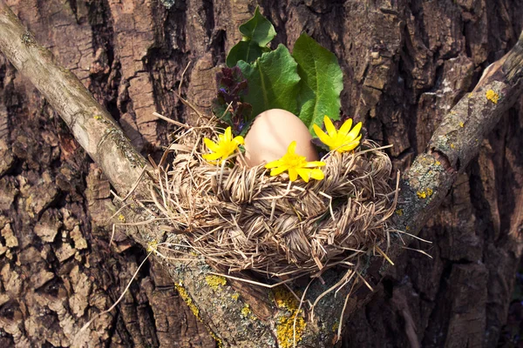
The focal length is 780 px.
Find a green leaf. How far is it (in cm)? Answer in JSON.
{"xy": [317, 82], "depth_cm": 56.8}
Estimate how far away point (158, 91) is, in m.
0.627
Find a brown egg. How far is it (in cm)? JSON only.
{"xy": [276, 137], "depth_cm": 52.1}
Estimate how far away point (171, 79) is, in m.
0.631
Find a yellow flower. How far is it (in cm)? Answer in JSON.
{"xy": [295, 165], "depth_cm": 48.7}
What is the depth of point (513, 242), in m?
0.716
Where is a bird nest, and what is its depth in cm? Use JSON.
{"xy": [276, 209], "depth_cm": 49.6}
